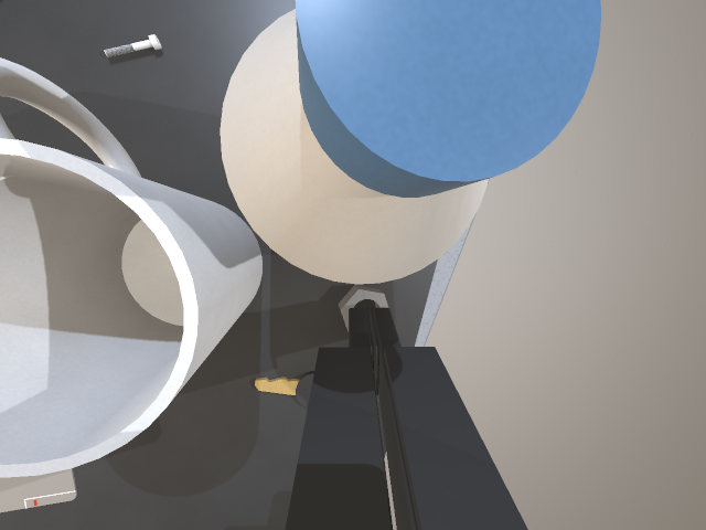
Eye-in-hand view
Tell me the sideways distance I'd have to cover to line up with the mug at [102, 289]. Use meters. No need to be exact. 0.12 left
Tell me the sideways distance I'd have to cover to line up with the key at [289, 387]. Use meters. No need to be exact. 0.05 left
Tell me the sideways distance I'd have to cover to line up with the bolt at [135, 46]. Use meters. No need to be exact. 0.11 left
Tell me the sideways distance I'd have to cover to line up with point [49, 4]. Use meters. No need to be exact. 0.15 left
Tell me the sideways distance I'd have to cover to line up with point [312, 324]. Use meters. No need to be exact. 0.03 left
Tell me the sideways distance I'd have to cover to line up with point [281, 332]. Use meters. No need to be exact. 0.05 left
